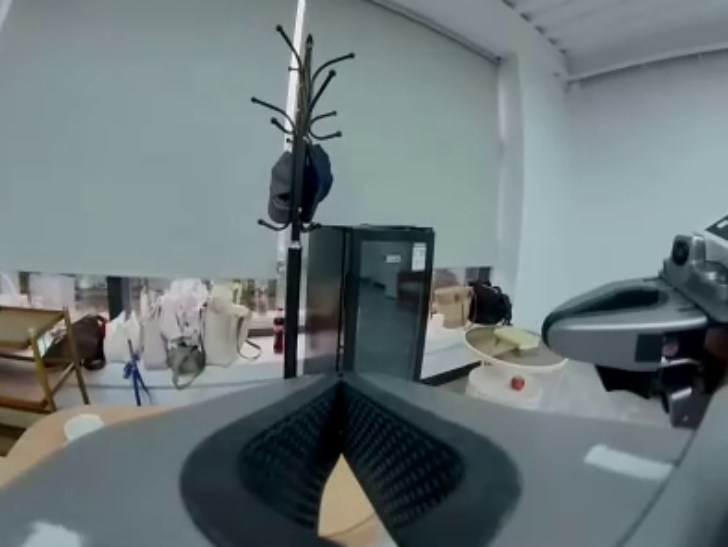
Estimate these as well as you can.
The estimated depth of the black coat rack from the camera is 914 millimetres.
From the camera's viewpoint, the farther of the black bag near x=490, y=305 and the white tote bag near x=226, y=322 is the black bag.
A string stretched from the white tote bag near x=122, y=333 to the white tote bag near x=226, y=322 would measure 478 millimetres.
